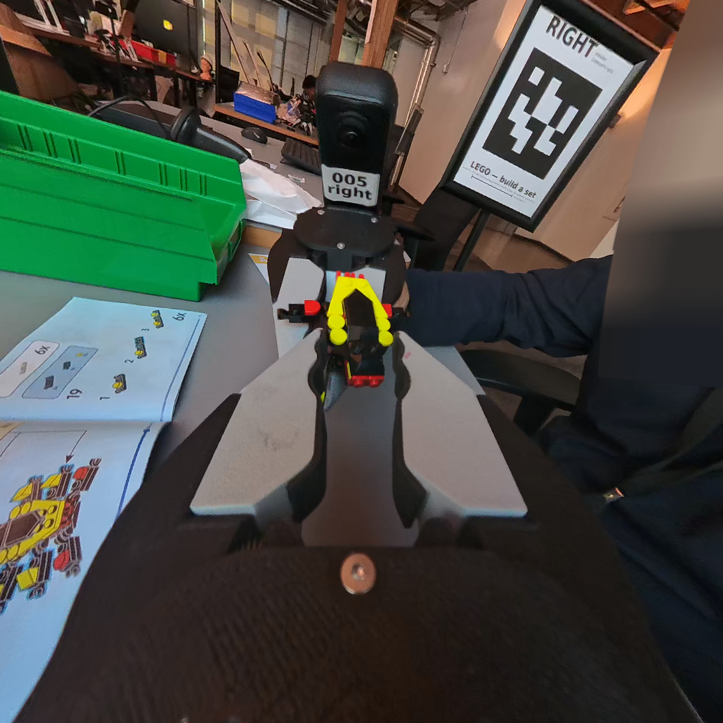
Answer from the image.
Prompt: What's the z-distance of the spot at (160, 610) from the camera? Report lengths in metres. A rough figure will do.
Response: 0.05 metres

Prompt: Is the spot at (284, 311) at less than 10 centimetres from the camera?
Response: No

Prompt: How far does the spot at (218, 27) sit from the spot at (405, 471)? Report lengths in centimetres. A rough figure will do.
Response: 429 centimetres

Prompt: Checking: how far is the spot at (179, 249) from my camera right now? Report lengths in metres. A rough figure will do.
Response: 0.27 metres

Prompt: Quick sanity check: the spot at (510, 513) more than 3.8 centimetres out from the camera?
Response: Yes

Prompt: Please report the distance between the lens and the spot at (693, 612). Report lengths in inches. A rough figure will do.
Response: 8 inches

